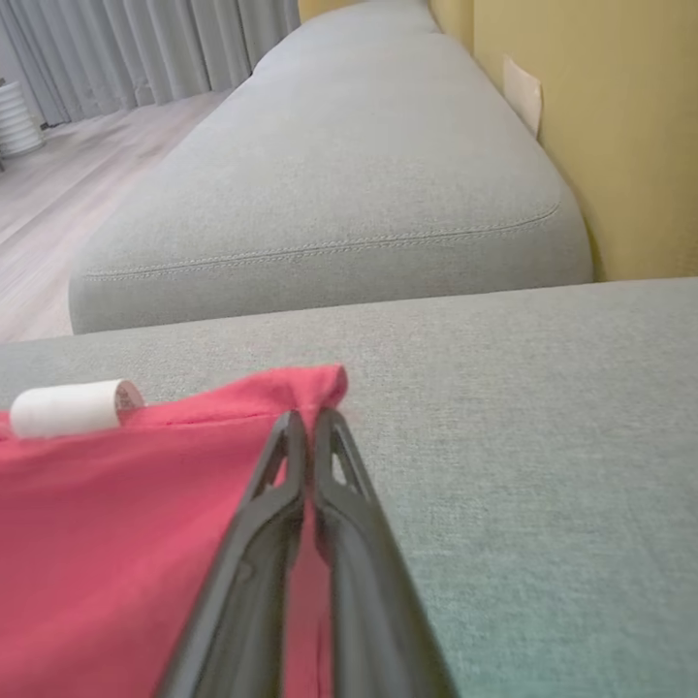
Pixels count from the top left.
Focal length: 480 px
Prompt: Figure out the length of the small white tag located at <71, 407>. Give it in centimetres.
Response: About 2.9 centimeters.

